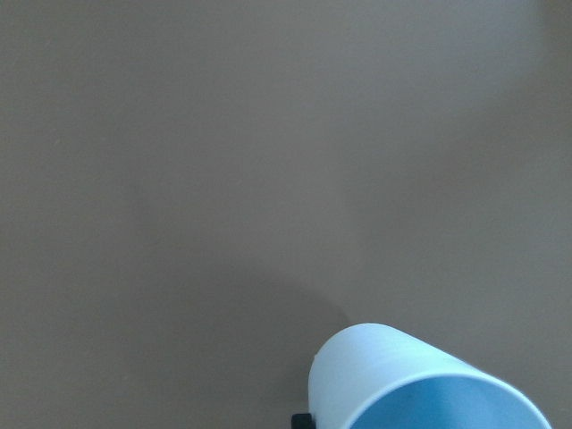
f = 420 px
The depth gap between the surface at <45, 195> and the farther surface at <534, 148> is 39 millimeters.
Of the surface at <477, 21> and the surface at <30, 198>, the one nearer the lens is the surface at <30, 198>.
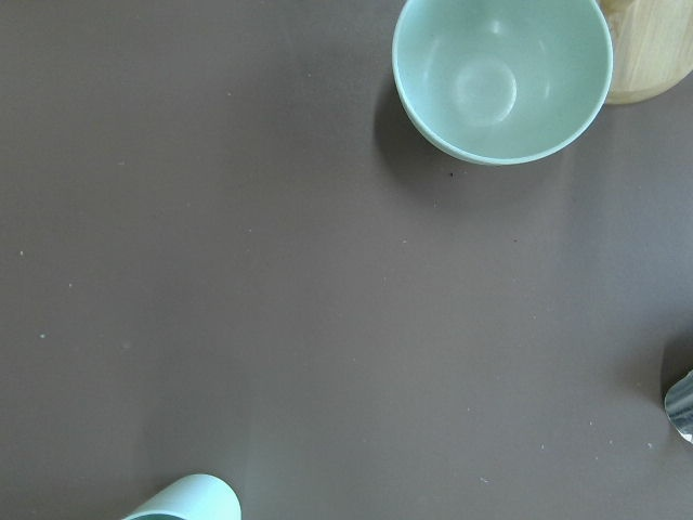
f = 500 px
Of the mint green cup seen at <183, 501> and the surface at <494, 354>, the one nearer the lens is the mint green cup seen at <183, 501>.
